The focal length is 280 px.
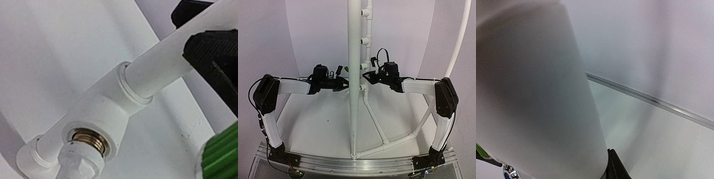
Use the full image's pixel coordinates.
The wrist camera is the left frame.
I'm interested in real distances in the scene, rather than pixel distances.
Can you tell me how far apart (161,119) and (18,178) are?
314mm

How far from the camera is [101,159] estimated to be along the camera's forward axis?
0.511 feet

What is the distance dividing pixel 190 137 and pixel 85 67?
0.918 ft

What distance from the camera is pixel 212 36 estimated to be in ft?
0.410

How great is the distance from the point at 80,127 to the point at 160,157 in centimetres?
32.4

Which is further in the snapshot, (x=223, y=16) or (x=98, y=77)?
(x=98, y=77)

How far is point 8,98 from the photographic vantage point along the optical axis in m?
0.308

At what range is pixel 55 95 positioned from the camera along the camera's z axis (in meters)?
0.362

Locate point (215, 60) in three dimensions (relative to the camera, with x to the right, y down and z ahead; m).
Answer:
(0.050, -0.016, 0.136)

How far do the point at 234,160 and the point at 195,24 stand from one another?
9.7 centimetres

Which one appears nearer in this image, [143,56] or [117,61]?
[143,56]

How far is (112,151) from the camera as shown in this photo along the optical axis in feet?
0.538

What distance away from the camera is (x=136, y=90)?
0.551ft

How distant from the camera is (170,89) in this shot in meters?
0.606

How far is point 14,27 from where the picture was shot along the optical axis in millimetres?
364

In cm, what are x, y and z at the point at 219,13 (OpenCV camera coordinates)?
(5.0, -3.9, 12.9)

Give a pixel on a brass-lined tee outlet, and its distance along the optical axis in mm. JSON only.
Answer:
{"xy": [91, 139], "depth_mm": 158}

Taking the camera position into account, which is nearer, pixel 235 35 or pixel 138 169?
pixel 235 35
